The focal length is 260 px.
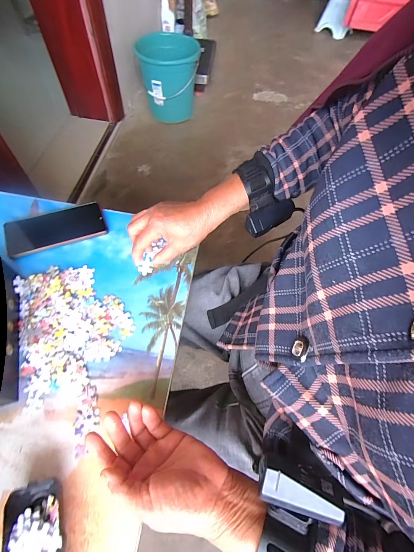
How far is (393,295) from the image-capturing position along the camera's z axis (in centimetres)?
16.1

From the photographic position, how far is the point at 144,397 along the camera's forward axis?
1.113 feet

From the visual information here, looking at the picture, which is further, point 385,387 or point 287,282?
point 287,282

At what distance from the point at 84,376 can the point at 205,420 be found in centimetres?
17.6

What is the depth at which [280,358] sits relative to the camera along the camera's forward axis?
0.835 feet

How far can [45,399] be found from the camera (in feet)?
1.071

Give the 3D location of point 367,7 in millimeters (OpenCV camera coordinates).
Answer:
(1061, -1778, 1763)

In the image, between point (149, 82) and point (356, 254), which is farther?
point (149, 82)

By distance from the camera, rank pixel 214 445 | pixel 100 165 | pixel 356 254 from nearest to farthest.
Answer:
pixel 356 254 → pixel 214 445 → pixel 100 165

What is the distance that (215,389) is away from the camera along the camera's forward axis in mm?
453

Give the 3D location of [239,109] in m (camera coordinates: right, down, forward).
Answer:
(0.196, -0.996, 1.582)

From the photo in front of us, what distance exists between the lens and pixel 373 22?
1.814 m

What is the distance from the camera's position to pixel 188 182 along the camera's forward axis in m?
1.263

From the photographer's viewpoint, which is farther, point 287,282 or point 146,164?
point 146,164

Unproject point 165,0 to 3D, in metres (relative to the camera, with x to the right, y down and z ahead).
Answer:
(-0.255, -1.681, 1.614)

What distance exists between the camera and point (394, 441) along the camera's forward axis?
0.149 metres

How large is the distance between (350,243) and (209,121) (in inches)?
60.20

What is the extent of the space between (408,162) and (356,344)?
119 mm

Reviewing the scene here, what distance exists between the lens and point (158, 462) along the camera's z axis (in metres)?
0.273

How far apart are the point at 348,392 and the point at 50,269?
0.429 metres

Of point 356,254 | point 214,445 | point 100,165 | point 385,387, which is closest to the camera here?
point 385,387

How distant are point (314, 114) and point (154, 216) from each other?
0.810ft

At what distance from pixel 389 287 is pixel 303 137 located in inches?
10.05
